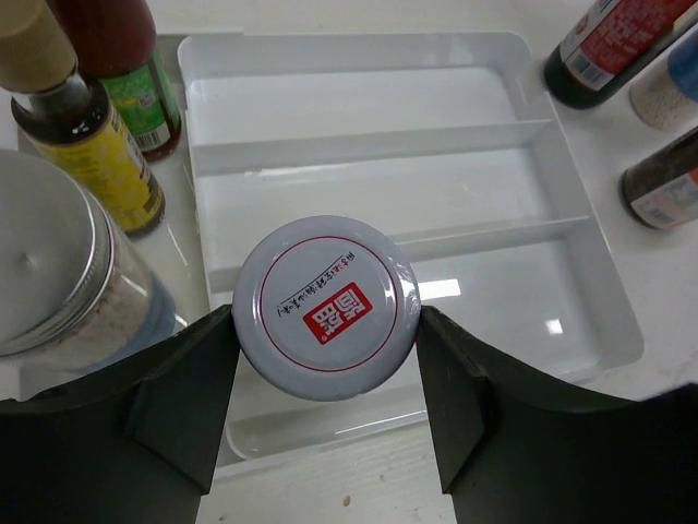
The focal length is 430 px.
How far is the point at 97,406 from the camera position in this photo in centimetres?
6.5

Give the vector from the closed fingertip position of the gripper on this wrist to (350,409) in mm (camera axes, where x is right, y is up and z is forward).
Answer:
(11, -70, 109)

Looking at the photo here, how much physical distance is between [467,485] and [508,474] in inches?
1.01

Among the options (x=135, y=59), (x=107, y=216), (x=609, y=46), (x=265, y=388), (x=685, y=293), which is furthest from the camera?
(x=685, y=293)

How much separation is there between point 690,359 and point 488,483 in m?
0.340

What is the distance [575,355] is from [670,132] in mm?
243

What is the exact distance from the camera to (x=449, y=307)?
11.46 inches

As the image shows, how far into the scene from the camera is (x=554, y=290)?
1.019 feet

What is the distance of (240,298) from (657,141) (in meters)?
0.417

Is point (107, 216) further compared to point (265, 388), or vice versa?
point (265, 388)

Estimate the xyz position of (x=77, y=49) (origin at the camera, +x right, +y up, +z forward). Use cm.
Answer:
(-11.8, 9.8, 18.8)

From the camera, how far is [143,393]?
7.9 cm

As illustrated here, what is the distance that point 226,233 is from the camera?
27.6cm

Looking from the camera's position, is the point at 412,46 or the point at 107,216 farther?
the point at 412,46

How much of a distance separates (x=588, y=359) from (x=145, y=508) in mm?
306

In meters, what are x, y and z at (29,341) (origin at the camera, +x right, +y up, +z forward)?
(-0.083, -0.019, 0.112)

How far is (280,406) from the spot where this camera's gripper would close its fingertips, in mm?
125

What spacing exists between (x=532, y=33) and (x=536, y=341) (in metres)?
0.286

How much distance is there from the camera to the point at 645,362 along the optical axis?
0.309 m

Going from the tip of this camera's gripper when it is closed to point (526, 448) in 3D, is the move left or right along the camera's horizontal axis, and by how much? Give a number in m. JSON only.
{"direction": "right", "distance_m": 0.031}

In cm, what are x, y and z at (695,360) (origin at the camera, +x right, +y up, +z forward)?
(26.7, -7.0, 31.7)

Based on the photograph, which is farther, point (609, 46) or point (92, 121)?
point (609, 46)

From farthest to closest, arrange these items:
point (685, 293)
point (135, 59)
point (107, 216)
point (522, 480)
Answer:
1. point (685, 293)
2. point (135, 59)
3. point (107, 216)
4. point (522, 480)

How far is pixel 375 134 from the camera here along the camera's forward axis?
291 millimetres

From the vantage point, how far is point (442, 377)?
0.110m

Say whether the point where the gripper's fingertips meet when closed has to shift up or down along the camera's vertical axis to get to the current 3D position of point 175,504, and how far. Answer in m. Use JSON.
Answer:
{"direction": "down", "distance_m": 0.035}

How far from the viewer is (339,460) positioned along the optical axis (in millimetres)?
253
